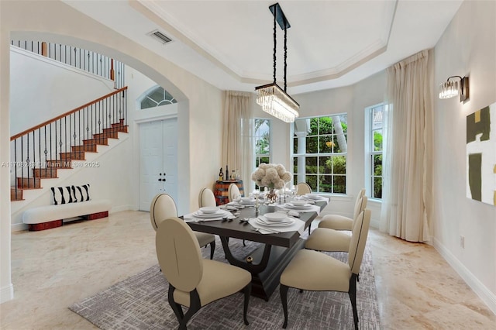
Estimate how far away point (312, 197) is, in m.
3.001
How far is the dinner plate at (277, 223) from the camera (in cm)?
177.3
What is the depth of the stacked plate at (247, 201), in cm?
263.0
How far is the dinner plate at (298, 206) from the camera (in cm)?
242.1
